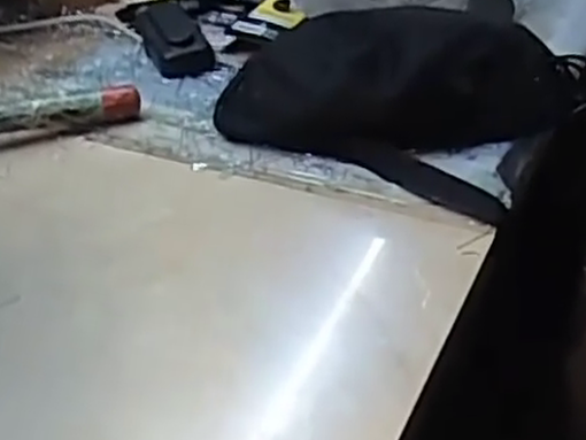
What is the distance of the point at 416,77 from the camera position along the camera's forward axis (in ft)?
1.921

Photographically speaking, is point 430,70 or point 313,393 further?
point 430,70

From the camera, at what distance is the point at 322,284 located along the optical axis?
549mm

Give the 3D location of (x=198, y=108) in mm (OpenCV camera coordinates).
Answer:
(-77, -93, 718)

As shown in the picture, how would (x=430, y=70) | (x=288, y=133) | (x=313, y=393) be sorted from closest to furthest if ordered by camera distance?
(x=313, y=393) < (x=430, y=70) < (x=288, y=133)

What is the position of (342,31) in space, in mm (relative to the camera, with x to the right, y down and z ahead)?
(40, -145, 647)

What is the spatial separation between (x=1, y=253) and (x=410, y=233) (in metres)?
0.274

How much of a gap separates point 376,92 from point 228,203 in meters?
0.134

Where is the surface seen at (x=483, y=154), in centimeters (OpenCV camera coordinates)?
(14.1, -4.8, 60.8)

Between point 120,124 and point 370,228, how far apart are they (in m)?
0.236

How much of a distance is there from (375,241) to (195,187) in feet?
0.487

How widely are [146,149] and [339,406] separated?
29.2cm

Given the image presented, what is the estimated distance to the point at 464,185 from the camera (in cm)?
58.2

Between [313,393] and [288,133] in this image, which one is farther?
[288,133]

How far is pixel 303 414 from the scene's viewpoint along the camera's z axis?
468 millimetres

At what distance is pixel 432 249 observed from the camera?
55.3 centimetres

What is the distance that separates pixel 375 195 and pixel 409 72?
0.091 m

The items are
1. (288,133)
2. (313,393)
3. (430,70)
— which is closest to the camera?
(313,393)

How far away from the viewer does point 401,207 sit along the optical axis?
1.925 ft

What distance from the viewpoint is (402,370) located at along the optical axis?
0.483m

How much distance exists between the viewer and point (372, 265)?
553 mm

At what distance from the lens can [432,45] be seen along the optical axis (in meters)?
0.588
